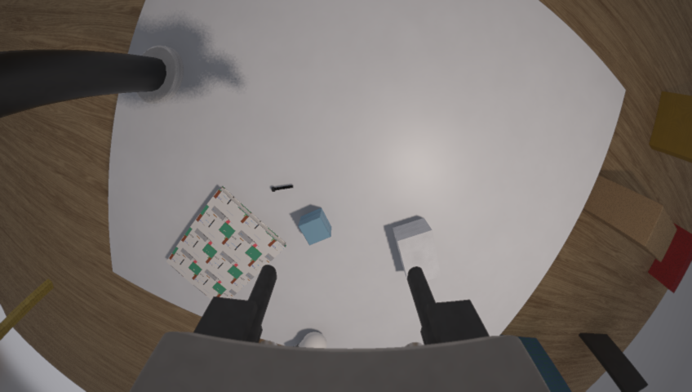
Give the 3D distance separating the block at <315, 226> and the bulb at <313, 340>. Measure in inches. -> 9.4 inches
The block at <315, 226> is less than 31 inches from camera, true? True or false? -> True
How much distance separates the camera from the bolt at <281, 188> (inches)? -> 15.4 inches
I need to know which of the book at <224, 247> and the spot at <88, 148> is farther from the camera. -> The spot at <88, 148>
